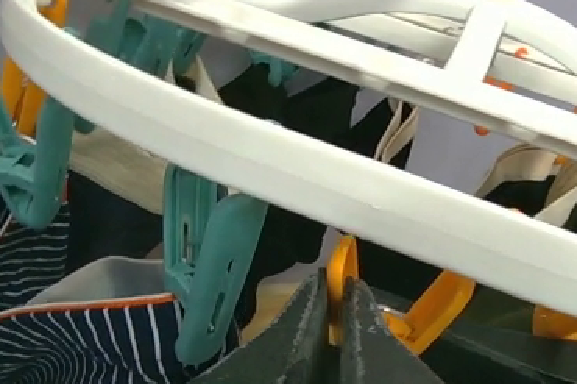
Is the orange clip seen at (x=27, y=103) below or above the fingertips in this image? In the image, the orange clip seen at (x=27, y=103) is above the fingertips.
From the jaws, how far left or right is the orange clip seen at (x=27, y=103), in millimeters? Around 123 mm left.
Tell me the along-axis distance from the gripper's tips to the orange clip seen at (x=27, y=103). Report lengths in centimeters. Looks like 9.7 cm.
